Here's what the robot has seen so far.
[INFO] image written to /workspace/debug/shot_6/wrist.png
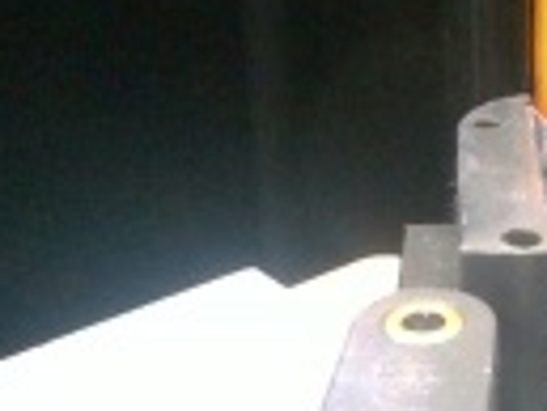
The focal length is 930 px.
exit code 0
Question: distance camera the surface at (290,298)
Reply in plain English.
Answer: Somewhere near 0.54 m.

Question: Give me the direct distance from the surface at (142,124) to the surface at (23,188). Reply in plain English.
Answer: 0.16 m or so.

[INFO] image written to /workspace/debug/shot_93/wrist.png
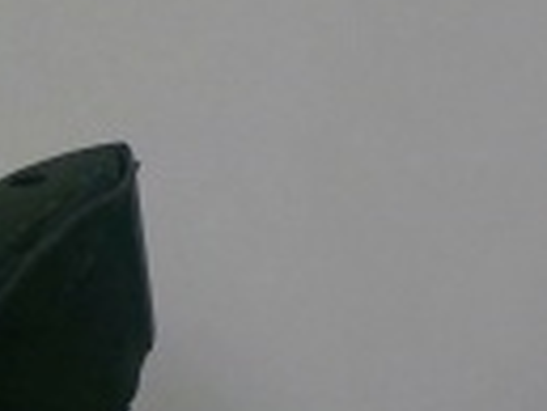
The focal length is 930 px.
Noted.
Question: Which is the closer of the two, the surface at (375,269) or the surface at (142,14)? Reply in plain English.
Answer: Closer: the surface at (375,269)

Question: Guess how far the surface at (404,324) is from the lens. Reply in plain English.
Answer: The surface at (404,324) sits about 0.17 m away.

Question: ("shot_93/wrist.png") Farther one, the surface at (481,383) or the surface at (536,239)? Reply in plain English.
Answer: The more distant is the surface at (536,239).

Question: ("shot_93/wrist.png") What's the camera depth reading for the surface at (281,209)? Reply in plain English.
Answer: 0.19 m.

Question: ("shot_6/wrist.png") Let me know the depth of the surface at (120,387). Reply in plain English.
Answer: 0.48 m, roughly.

